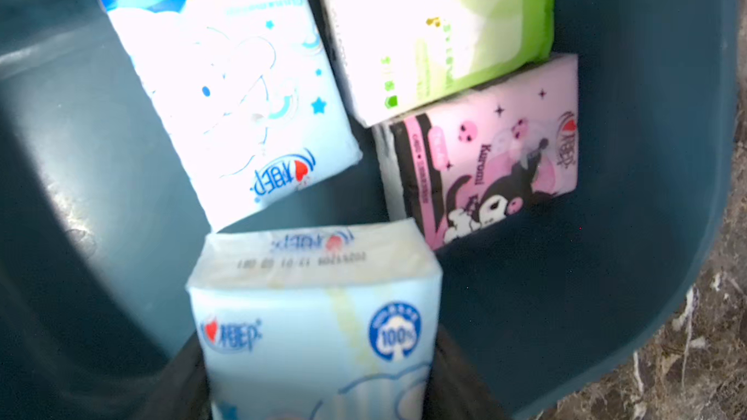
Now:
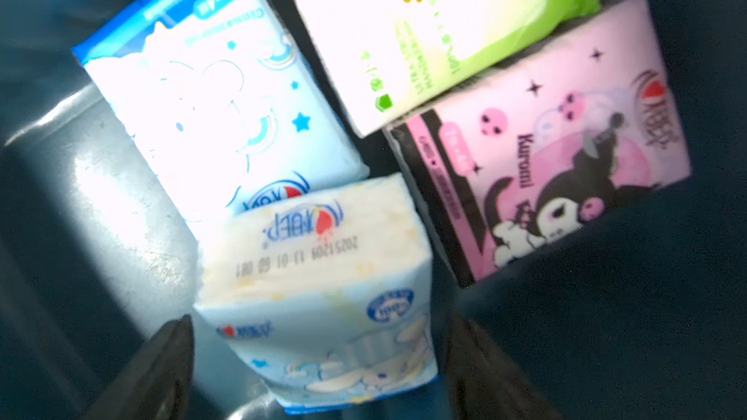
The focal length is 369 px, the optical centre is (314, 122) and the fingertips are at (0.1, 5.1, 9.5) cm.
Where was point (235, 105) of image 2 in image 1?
[263, 80]
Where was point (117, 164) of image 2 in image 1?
[103, 111]
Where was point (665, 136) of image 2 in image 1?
[568, 159]
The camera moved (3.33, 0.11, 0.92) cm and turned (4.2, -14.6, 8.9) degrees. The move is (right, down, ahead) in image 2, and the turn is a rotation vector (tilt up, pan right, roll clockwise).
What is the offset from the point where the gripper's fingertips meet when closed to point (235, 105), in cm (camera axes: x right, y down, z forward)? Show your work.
Match in image 1: (263, 80)
Lens distortion: small
With the camera's turn undone = (263, 80) rotated by (-4.2, 14.6, -8.9) degrees = (353, 108)
Disparity in x = 353 - 235 = 118 px
Pixels from centre = 353 - 314 = 39 px
Depth = (focal length * move right - pixels from centre * move ahead) / disparity = (369 * 3.33 - 39 * 0.92) / 118 = (1228.77 - 35.88) / 118 = 1192.89 / 118 = 10.1 cm
Right of the camera = (x - centre x) * depth / focal length = (235 - 314) * 10.1 / 369 = -2.2 cm
Down from the camera = (y - centre y) * depth / focal length = (105 - 122) * 10.1 / 369 = -0.5 cm
Offset = (right, down, depth) - fingertips = (-2.2, -0.5, 10.1) - (0.1, 5.1, 9.5) = (-2.3, -5.6, 0.6) cm
Between the fingers? no
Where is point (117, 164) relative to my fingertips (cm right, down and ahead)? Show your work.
Match in image 1: (103, 111)
Lens distortion: small
With the camera's turn undone = (103, 111) rotated by (-4.2, 14.6, -8.9) degrees = (216, 161)
Disparity in x = 216 - 117 = 99 px
Pixels from centre = 216 - 314 = -98 px
Depth = (focal length * move right - pixels from centre * move ahead) / disparity = (369 * 3.33 - (-98) * 0.92) / 99 = (1228.77 - (-90.16)) / 99 = 1318.93 / 99 = 13.3 cm
Right of the camera = (x - centre x) * depth / focal length = (117 - 314) * 13.3 / 369 = -7.1 cm
Down from the camera = (y - centre y) * depth / focal length = (164 - 122) * 13.3 / 369 = 1.5 cm
Offset = (right, down, depth) - fingertips = (-7.1, 1.5, 13.3) - (0.1, 5.1, 9.5) = (-7.2, -3.6, 3.8) cm
Between the fingers? no
